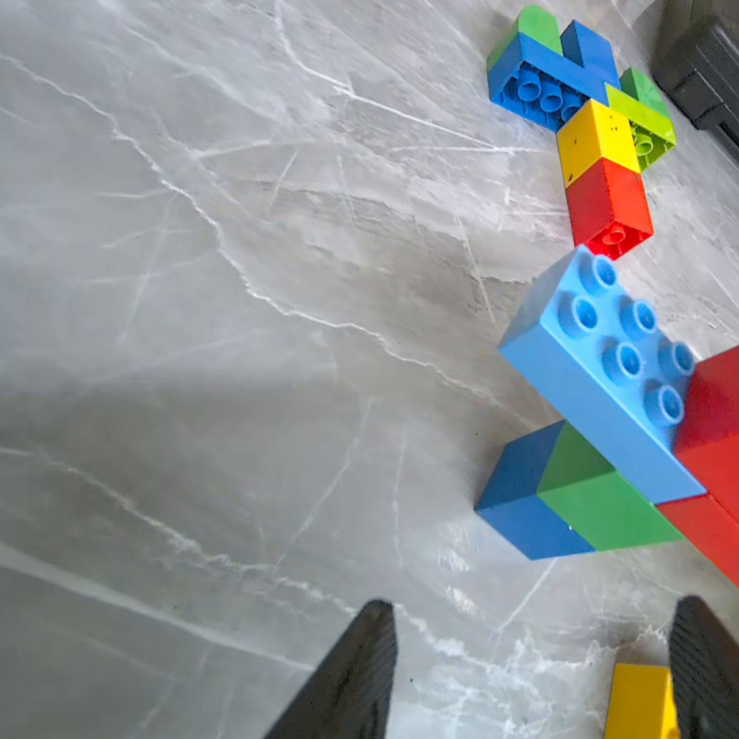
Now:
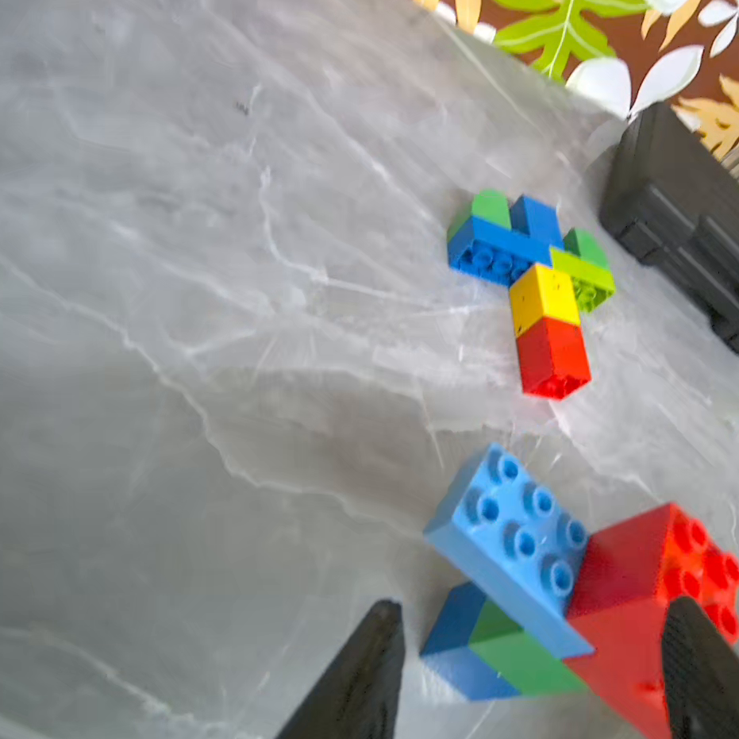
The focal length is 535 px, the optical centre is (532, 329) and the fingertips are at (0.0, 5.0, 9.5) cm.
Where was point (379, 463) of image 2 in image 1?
[421, 305]
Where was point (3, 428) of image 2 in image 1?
out of view
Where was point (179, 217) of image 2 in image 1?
out of view
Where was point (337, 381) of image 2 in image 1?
[370, 210]
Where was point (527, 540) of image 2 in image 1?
[631, 356]
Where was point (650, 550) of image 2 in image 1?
out of view
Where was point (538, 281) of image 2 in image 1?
[594, 119]
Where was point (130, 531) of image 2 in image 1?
[138, 349]
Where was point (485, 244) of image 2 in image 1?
[534, 70]
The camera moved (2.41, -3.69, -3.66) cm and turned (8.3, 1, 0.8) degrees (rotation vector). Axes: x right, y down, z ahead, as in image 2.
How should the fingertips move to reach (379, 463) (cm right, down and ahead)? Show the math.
Same point in image 1: (421, 305)
Lens distortion: small, but non-square pixels can throw off triangulation
Depth by eye: about 25.7 cm
Right of the camera: about -7.4 cm
Down from the camera: about 6.1 cm
Offset = (right, down, depth) - fingertips = (-7.4, 6.1, 25.7) - (0.0, 5.0, 9.5) = (-7.4, 1.1, 16.2) cm
If I closed now, would that point be between the fingertips? no
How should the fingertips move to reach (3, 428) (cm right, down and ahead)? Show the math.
Same point in image 1: out of view, so can't triangulate
Depth by eye: about 18.0 cm
Right of the camera: about -17.8 cm
Down from the camera: about 3.1 cm
Offset = (right, down, depth) - fingertips = (-17.8, 3.1, 18.0) - (0.0, 5.0, 9.5) = (-17.8, -1.9, 8.5) cm
If I closed now, would that point be between the fingertips? no
